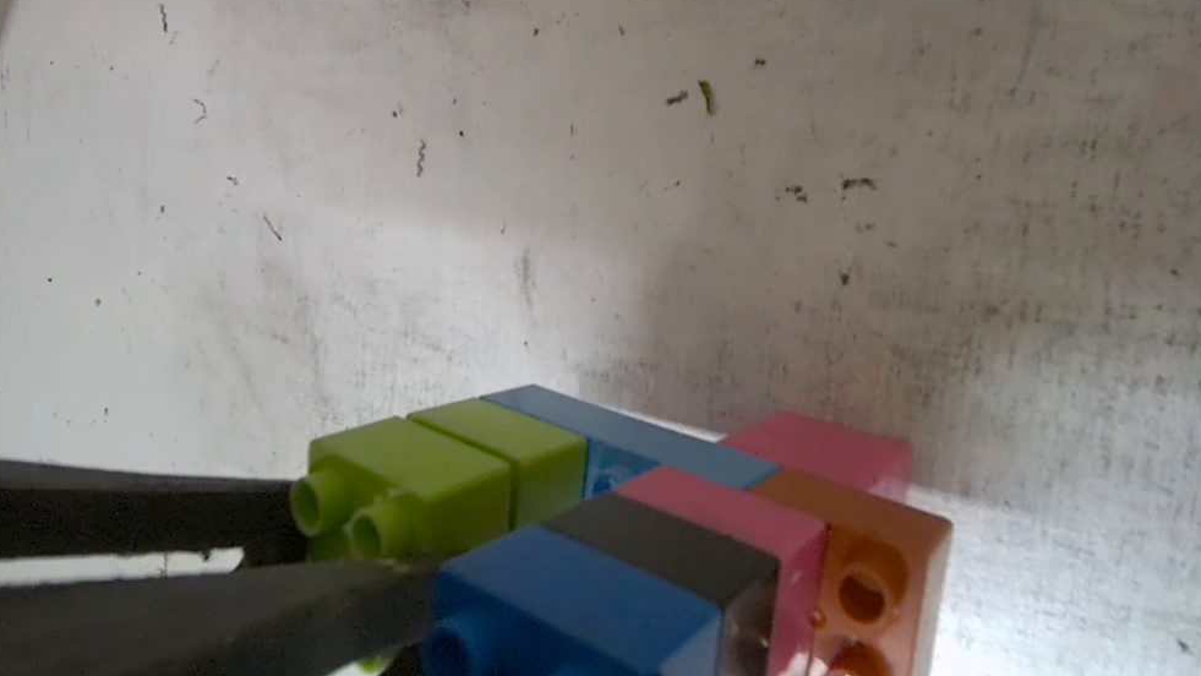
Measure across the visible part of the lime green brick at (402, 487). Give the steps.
Real size ≈ 4.2 cm
Endpoints: (291, 490), (512, 486)
Size in the image = √((512 - 291)² + (490 - 486)²) = 221 px
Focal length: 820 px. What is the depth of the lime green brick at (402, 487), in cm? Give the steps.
Depth = focal length × real size / size in the image = 820 × 4.2 / 221 = 15.6 cm
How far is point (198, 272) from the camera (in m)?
0.314
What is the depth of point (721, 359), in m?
0.208
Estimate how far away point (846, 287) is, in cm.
19.2
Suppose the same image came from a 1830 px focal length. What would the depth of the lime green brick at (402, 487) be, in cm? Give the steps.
Depth = focal length × real size / size in the image = 1830 × 4.2 / 221 = 34.8 cm
